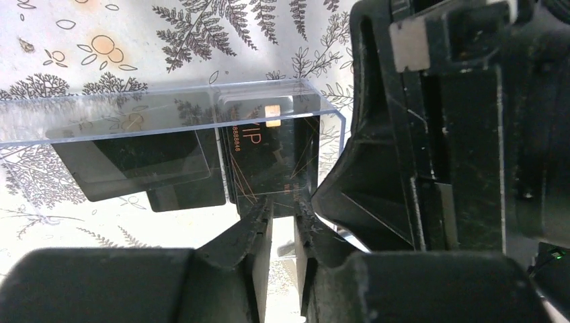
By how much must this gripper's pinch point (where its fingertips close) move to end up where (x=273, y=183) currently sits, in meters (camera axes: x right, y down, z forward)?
(-0.006, -0.007, 0.036)

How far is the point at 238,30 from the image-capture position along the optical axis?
6.42 inches

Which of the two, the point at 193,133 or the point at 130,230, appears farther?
the point at 130,230

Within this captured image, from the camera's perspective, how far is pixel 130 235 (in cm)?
22.5

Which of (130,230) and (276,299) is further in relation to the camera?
(276,299)

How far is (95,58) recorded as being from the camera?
0.158m

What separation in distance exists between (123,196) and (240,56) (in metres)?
0.127

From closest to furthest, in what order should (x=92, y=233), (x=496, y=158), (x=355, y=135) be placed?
(x=496, y=158) < (x=355, y=135) < (x=92, y=233)

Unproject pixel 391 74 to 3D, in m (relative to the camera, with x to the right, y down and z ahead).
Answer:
(0.026, -0.022, 0.070)

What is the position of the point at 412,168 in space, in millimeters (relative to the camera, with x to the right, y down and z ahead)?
(35, 1, 80)

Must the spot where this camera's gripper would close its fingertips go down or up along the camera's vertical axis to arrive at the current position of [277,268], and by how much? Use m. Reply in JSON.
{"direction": "down", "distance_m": 0.079}

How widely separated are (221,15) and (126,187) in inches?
5.11

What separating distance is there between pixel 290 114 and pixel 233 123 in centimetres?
2.7

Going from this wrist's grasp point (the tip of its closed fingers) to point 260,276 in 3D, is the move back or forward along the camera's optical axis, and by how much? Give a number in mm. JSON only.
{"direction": "back", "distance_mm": 53}

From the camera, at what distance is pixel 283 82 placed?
0.181 m

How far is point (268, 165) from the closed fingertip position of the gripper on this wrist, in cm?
3.5

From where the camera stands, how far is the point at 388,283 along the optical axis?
0.031 m

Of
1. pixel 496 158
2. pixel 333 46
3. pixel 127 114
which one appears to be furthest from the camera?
pixel 333 46

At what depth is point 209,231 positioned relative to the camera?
237mm

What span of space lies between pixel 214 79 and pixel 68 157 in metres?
0.105

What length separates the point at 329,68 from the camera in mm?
183

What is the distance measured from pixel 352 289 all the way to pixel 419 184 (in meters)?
0.053

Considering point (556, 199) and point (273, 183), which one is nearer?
point (556, 199)

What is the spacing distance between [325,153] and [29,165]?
0.196 meters

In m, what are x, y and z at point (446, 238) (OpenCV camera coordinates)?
(0.048, 0.022, 0.085)

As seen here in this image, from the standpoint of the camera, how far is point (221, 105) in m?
0.152

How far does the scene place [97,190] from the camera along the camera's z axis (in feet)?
0.644
